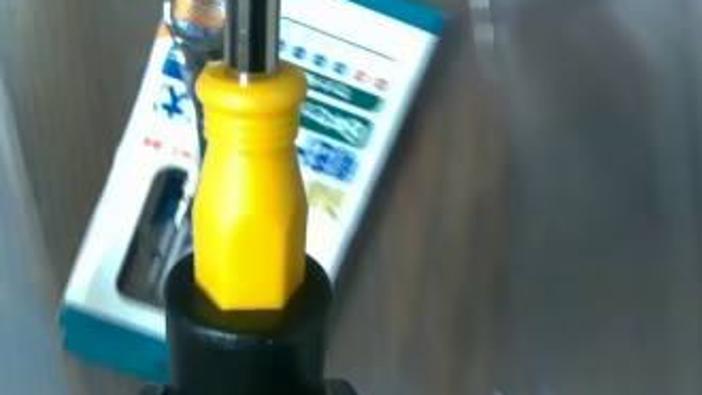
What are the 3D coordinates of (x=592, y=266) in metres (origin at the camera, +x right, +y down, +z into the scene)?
(0.084, 0.024, 0.263)

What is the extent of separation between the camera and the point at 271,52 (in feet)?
0.236

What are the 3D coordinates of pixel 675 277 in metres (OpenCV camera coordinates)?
(0.114, 0.028, 0.269)

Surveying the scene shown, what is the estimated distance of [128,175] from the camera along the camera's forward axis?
0.195 metres

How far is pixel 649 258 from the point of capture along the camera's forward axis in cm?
26.6

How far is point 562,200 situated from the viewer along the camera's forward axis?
255mm

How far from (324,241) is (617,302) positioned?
12.3cm

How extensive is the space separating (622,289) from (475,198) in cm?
6.5

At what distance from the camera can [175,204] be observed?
196 millimetres

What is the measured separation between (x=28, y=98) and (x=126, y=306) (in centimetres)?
7.7

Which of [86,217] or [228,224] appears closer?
[228,224]

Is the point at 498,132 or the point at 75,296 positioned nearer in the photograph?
the point at 75,296

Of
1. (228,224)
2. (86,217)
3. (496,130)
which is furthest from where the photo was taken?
(496,130)

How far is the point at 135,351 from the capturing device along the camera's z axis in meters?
0.204

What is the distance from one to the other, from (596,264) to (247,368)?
0.212 m

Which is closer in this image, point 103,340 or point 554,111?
point 103,340

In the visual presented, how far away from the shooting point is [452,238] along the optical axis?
25.1 cm

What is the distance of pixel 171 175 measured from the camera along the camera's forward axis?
194mm

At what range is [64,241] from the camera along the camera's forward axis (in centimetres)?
22.5

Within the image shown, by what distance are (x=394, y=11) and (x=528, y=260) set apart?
0.363 ft

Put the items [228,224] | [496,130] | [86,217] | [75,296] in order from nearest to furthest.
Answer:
[228,224]
[75,296]
[86,217]
[496,130]

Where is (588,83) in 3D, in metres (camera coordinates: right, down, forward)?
(0.078, -0.038, 0.248)
